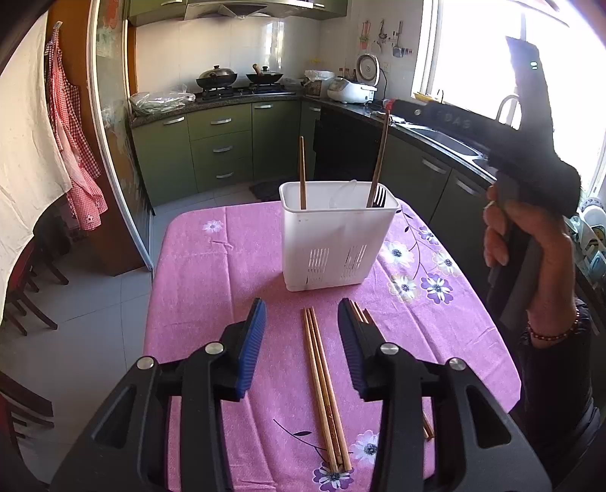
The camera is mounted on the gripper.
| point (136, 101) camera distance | 102.6 cm |
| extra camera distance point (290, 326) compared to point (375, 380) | 24.6 cm |
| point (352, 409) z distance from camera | 23.2 cm |
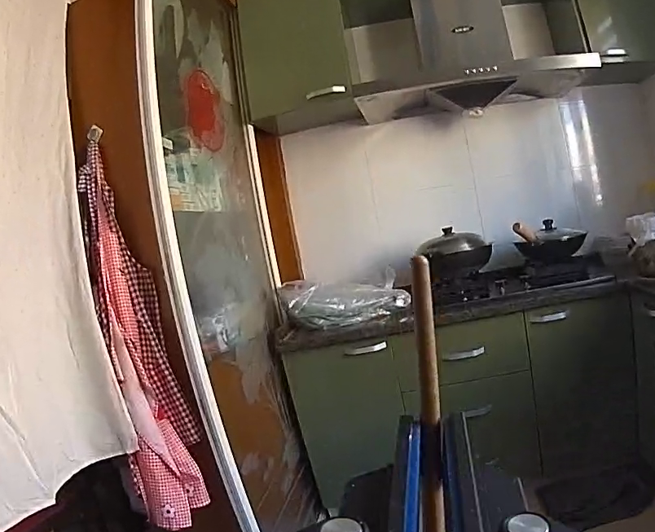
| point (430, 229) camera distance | 217.8 cm |
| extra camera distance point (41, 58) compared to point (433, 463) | 107.5 cm |
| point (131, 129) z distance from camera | 124.9 cm |
